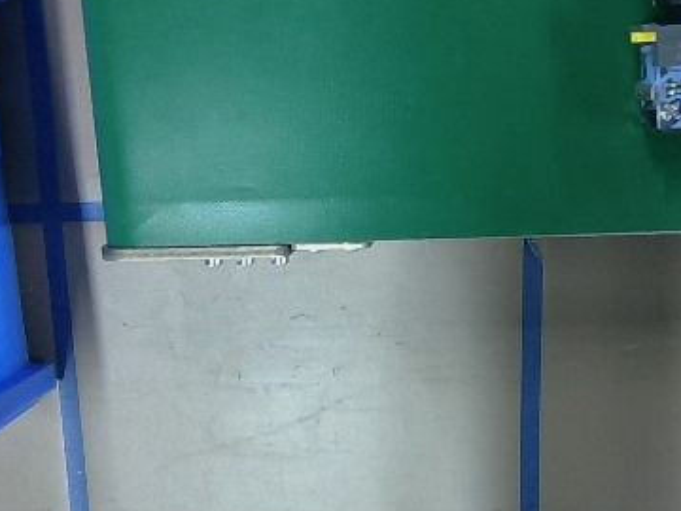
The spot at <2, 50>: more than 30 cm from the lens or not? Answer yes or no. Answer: yes
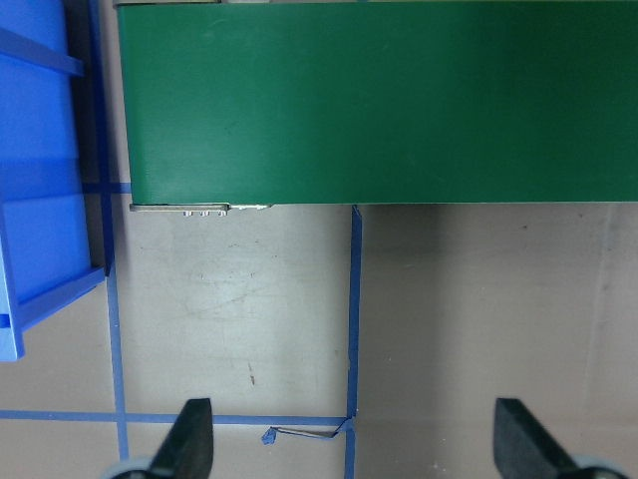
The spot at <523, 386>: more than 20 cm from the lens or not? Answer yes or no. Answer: yes
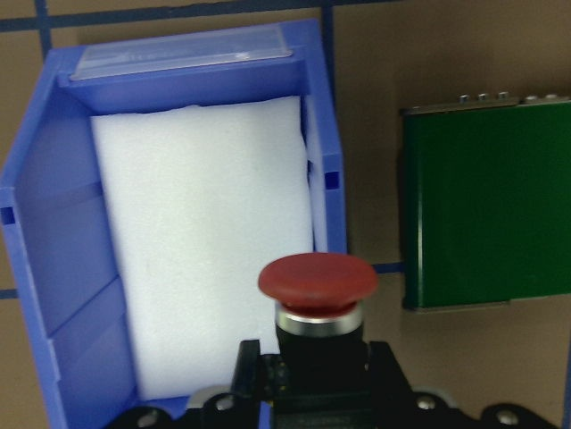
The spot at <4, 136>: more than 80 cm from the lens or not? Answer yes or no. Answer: no
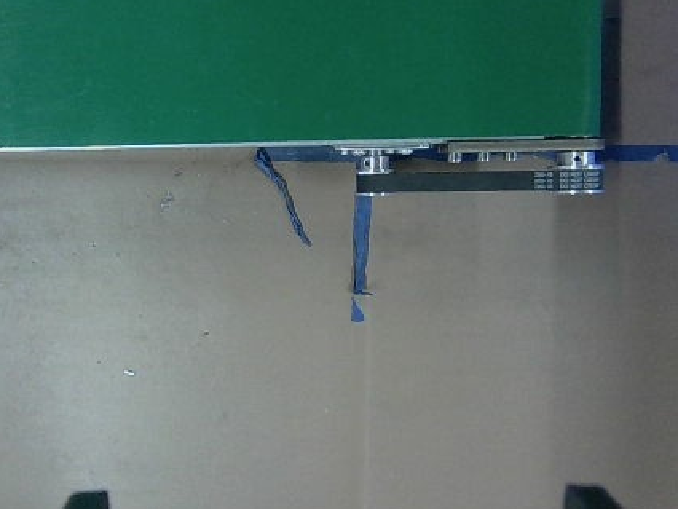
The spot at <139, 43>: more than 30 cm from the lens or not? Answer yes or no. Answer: yes
